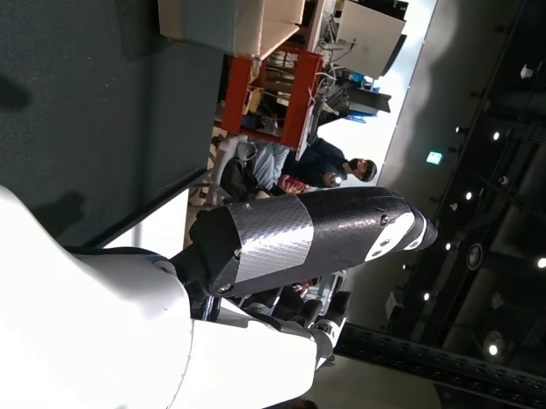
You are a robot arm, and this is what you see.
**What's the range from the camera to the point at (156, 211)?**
Around 40.4 cm.

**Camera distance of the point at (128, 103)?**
Around 28.9 cm.

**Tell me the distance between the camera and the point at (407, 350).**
Around 47.6 cm.

